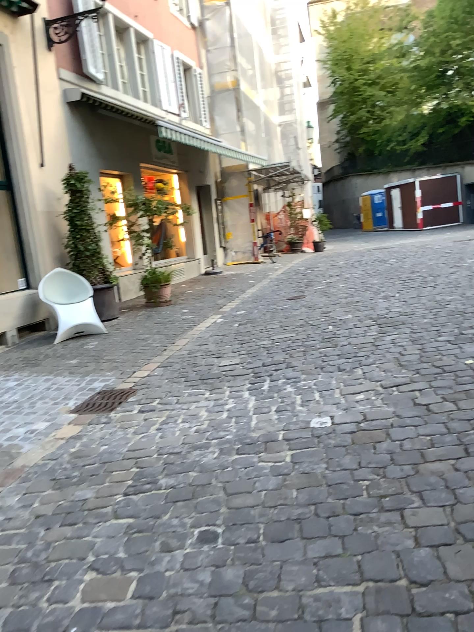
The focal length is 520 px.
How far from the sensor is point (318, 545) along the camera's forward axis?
203cm

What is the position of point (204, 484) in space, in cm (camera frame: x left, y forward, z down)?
(16, 266, 89)

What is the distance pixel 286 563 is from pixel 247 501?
1.59 ft

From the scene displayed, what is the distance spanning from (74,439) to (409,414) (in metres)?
2.20

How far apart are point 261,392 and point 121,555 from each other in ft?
6.23

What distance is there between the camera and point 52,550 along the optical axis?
2.34 metres

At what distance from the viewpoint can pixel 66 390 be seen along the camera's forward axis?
182 inches

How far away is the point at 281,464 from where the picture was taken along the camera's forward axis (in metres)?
2.72

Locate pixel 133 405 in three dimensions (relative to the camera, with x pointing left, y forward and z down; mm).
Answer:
(812, 4148, 758)

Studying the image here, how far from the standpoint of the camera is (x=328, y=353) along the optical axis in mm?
4578

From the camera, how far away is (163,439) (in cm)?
334

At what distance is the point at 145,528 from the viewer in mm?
2365

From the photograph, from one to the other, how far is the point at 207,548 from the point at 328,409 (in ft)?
4.67

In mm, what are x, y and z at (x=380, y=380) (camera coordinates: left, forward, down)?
(-1010, 3668, 498)

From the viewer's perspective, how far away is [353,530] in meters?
2.07

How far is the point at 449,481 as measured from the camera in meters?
2.27

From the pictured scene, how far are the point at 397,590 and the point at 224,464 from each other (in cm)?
126
